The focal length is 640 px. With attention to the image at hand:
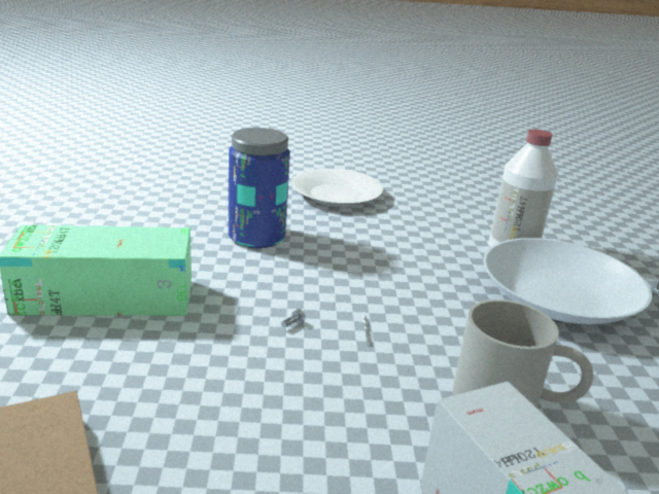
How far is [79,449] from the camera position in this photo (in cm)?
46.7

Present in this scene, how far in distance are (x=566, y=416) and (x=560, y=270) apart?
280 mm

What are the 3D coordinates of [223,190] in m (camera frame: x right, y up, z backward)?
(-0.167, 0.089, -1.004)

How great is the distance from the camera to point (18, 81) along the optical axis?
4.949 ft

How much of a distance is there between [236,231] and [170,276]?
0.598 feet

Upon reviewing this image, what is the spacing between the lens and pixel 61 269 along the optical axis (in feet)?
2.10

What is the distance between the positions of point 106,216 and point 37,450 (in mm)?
478

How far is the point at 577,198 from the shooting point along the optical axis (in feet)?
3.58

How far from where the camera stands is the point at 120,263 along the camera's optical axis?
0.65 metres

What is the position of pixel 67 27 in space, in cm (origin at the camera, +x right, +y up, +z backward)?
(-92.5, 77.6, -221.7)

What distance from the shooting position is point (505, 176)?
854 millimetres

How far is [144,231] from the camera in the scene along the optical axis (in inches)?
27.65

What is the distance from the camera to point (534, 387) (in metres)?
0.56

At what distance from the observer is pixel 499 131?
1.42 metres

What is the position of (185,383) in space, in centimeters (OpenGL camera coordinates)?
(-13.3, -12.7, -58.8)

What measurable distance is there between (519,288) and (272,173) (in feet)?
1.09
